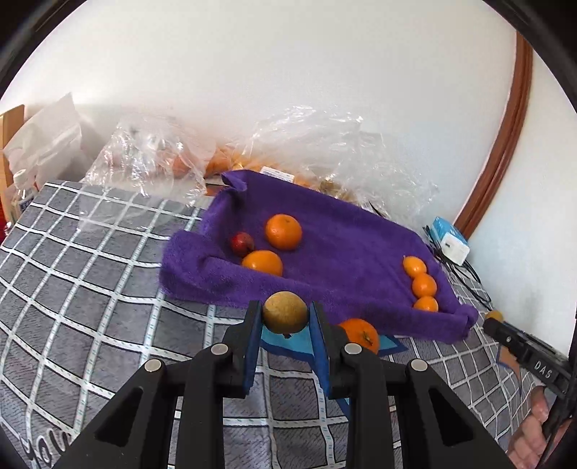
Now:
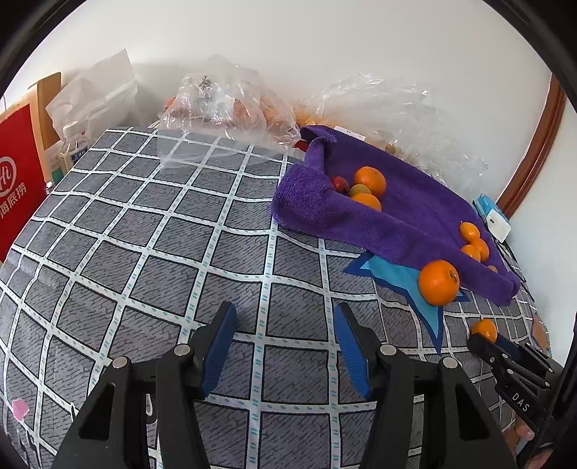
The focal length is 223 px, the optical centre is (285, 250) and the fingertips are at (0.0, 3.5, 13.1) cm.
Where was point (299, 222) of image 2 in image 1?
[185, 290]
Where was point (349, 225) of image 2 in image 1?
[240, 290]
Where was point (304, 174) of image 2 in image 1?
[183, 242]
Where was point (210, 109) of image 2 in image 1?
[135, 159]
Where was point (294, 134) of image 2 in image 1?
[203, 186]
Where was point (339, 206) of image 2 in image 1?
[219, 274]
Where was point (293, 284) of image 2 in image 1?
[169, 356]
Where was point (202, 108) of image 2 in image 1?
[124, 162]
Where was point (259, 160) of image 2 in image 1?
[168, 218]
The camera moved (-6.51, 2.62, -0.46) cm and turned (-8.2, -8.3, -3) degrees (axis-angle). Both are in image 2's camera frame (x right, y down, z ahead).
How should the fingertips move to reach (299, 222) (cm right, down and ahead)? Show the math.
Match in image 1: (185, 290)
Lens distortion: too large to triangulate
Depth by eye ≈ 17.2 cm
Right of the camera = (x - centre x) × depth / focal length = (299 - 285) × 17.2 / 223 = 1.1 cm
Down from the camera = (y - centre y) × depth / focal length = (222 - 250) × 17.2 / 223 = -2.2 cm
From the fingertips = (right, down, depth) - fingertips = (1.1, -2.2, 17.2) - (0.0, 3.5, 13.1) = (1.1, -5.7, 4.1) cm
Is that point where the fingertips would close? no
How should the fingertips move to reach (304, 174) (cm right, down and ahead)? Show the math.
Match in image 1: (183, 242)
Lens distortion: too large to triangulate
Depth by eye ≈ 16.1 cm
Right of the camera ≈ 1.5 cm
Down from the camera ≈ -5.8 cm
From the fingertips = (right, down, depth) - fingertips = (1.5, -5.8, 16.1) - (0.0, 3.5, 13.1) = (1.5, -9.3, 3.0) cm
Is that point where the fingertips would close? no
